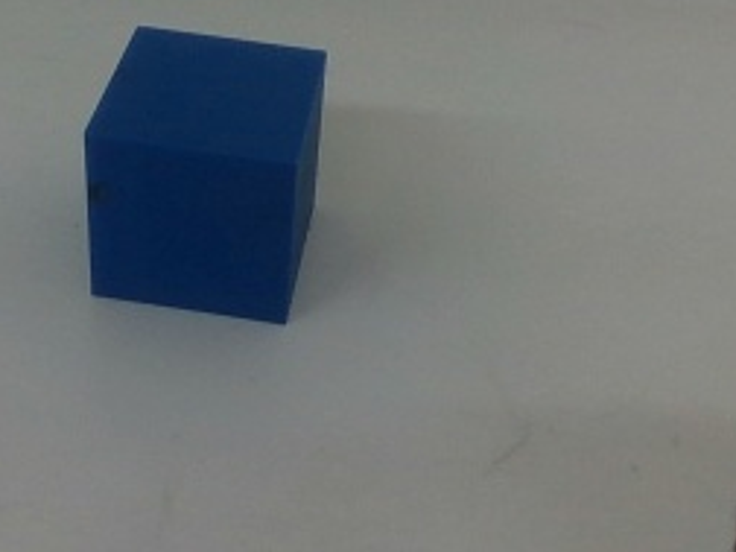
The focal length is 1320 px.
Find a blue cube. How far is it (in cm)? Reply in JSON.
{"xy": [197, 170], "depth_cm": 30.0}
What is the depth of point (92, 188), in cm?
30.8
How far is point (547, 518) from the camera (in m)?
0.278
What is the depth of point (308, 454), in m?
0.290
